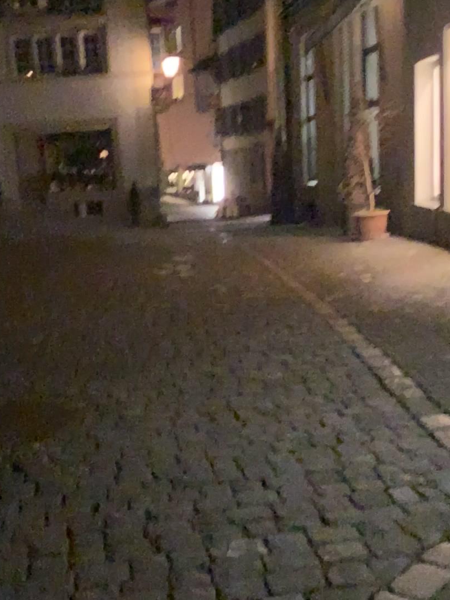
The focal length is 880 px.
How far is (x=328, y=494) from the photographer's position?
3.42 meters

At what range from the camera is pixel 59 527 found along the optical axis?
3243 millimetres

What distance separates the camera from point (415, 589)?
2672 millimetres

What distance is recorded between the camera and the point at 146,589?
2.76 metres

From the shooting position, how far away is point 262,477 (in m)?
3.62

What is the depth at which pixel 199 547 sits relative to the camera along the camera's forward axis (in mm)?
3027

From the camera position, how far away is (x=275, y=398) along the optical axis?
4.66 meters

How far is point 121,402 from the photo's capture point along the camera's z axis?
4.69 meters

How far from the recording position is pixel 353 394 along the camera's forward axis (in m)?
4.63
